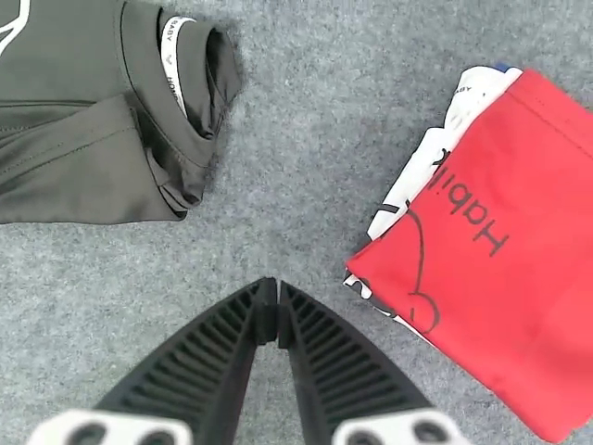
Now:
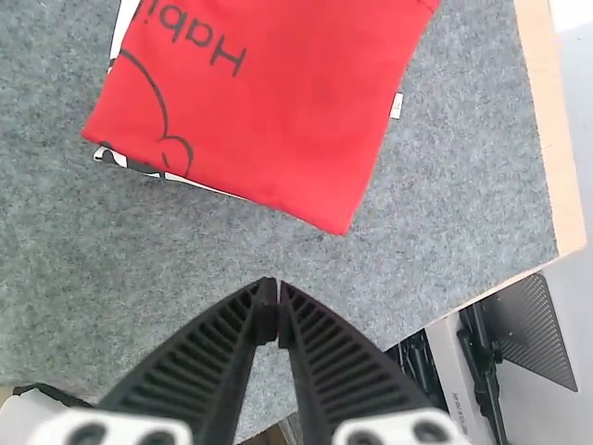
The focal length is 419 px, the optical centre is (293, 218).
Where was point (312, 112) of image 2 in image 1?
[558, 318]
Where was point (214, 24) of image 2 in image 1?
[490, 209]
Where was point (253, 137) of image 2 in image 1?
[495, 320]
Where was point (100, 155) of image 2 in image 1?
[351, 283]
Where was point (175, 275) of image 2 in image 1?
hidden
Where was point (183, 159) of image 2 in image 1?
[429, 321]
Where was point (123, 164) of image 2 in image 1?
[365, 295]
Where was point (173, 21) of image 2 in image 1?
[458, 198]
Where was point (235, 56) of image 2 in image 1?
[497, 239]
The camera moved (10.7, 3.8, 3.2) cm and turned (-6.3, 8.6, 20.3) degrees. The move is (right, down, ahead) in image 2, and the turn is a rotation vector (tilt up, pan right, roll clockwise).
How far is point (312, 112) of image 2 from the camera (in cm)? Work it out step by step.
Match in image 1: (558, 318)
Lens distortion: small
Corrected for the turn = (558, 318) rotated by (6.3, -8.6, -20.3) degrees = (485, 187)
Disparity in x = 485 - 312 = 173 px
Pixels from centre = 485 - 293 = 192 px
Depth = (focal length * move right - pixels from centre * move ahead) / disparity = (419 * 10.7 - 192 * 3.2) / 173 = (4483.3 - 614.4) / 173 = 3868.9 / 173 = 22.4 cm
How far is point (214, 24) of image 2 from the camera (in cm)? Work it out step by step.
Match in image 1: (490, 209)
Lens distortion: small
Corrected for the turn = (490, 209) rotated by (6.3, -8.6, -20.3) degrees = (399, 110)
Disparity in x = 399 - 214 = 185 px
Pixels from centre = 399 - 293 = 106 px
Depth = (focal length * move right - pixels from centre * move ahead) / disparity = (419 * 10.7 - 106 * 3.2) / 185 = (4483.3 - 339.2) / 185 = 4144.1 / 185 = 22.4 cm
